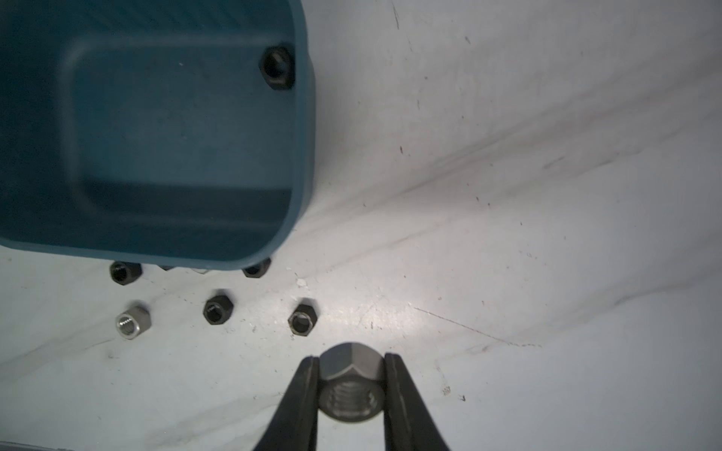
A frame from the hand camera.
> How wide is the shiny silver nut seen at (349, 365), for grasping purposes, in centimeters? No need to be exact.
2cm.
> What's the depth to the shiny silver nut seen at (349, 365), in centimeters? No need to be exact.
8cm.
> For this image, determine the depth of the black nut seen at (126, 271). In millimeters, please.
221mm.
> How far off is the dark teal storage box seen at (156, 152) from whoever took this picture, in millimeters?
211mm.
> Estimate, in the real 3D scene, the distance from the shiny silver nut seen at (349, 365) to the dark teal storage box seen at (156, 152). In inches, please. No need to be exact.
9in.
